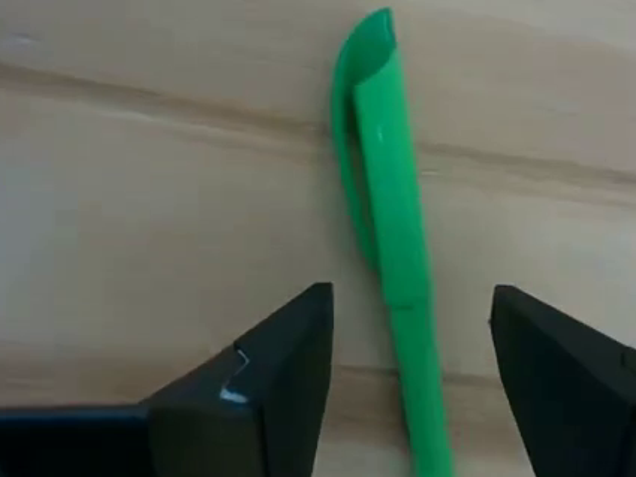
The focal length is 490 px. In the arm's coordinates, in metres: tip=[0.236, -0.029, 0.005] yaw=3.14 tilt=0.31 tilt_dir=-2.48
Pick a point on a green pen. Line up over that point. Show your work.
Green pen: at (389, 202)
Going straight down, the gripper lands at: (411, 302)
Error right in the image ≈ -0.005 m
Error up in the image ≈ 0.023 m
Image right, in the arm's axes = (cos(yaw), sin(yaw)) = (cos(3.14), sin(3.14)) = (-1.000, 0.002)
Image up, in the arm's axes = (-sin(yaw), cos(yaw)) = (-0.002, -1.000)
Move = error right · image right + error up · image up = -0.005 · (-1.000, 0.002) + 0.023 · (-0.002, -1.000) = (0.005, -0.023) m
Goal = tip + move = (0.236, -0.029) + (0.005, -0.023) = (0.241, -0.052) m
Length of the move = √(0.005² + (-0.023)²) = 0.024 m
Lined up before the move (within 0.02 m)? 0.024 ≥ 0.02, so no
